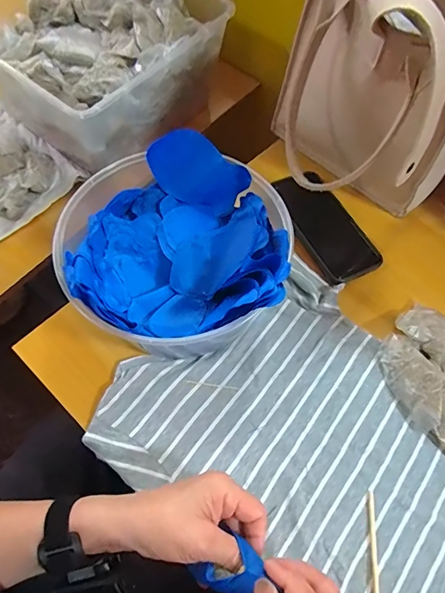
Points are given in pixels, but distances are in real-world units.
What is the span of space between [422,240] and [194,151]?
1.028 feet

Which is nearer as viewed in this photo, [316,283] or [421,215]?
[316,283]

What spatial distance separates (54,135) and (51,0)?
7.27 inches

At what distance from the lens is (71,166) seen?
0.624 m

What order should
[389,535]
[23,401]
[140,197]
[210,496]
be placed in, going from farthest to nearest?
[23,401], [140,197], [389,535], [210,496]

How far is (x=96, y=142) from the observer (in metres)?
0.543

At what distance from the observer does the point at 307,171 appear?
55.3 cm

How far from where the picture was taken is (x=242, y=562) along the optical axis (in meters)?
0.297

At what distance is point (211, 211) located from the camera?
1.559 ft

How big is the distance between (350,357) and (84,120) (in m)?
0.411

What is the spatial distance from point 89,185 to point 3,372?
746mm

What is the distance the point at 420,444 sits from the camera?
1.347ft

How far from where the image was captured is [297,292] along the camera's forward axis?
1.593ft

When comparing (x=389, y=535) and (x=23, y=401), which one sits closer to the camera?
(x=389, y=535)

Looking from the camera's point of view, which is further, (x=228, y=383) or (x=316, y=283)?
(x=316, y=283)

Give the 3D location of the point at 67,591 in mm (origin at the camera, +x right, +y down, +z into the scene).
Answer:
(-131, 250, 322)

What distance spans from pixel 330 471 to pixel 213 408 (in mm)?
131

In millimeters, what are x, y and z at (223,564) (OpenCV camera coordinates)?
(1, 207, 297)

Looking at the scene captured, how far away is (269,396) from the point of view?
1.401 ft

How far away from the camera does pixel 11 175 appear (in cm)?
57.0

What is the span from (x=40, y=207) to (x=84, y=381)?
0.272 m

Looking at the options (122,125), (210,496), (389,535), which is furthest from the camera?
(122,125)

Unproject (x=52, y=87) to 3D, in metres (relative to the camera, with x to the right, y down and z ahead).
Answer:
(-0.224, -0.271, 0.559)
